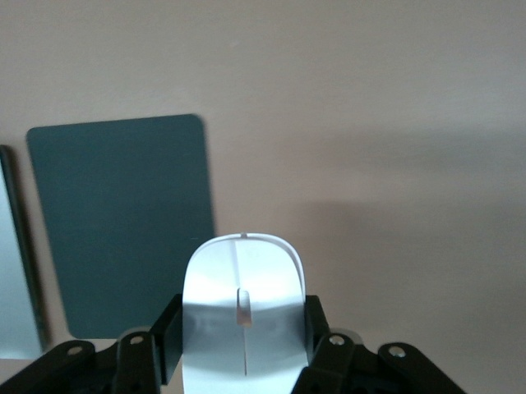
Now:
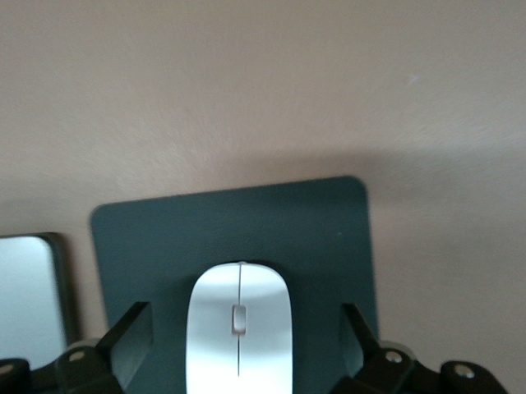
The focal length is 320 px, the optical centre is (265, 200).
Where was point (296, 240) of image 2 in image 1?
[158, 158]
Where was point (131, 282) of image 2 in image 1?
[54, 181]
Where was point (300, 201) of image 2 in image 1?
[160, 130]
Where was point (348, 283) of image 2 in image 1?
[194, 190]
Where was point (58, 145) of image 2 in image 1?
[2, 84]
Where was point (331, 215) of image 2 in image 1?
[181, 141]
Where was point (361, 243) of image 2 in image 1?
[202, 162]
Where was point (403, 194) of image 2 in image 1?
[232, 128]
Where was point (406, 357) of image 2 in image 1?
on the gripper
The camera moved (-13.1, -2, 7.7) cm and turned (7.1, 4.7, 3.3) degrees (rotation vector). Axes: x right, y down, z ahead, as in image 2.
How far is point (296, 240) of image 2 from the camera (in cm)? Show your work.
Match in image 1: (158, 158)
Lens distortion: small
Without the rotation = (158, 158) rotated by (-7.1, -4.7, -3.3) degrees = (128, 204)
Disparity in x = 128 − 296 = -168 px
Pixels from centre = 128 − 265 = -137 px
Depth = (focal length × move right − pixels from centre × move ahead) ÷ disparity = (320 × (-13.1) − (-137) × 7.7) ÷ (-168) = (-4192 − (-1054.9)) ÷ (-168) = -3137.1 ÷ (-168) = 18.7 cm
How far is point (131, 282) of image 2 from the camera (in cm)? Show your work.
Match in image 1: (54, 181)
Lens distortion: small
Without the rotation = (54, 181) rotated by (-7.1, -4.7, -3.3) degrees = (14, 235)
Disparity in x = 14 − 131 = -117 px
Pixels from centre = 14 − 265 = -251 px
Depth = (focal length × move right − pixels from centre × move ahead) ÷ disparity = (320 × (-13.1) − (-251) × 7.7) ÷ (-117) = (-4192 − (-1932.7)) ÷ (-117) = -2259.3 ÷ (-117) = 19.3 cm
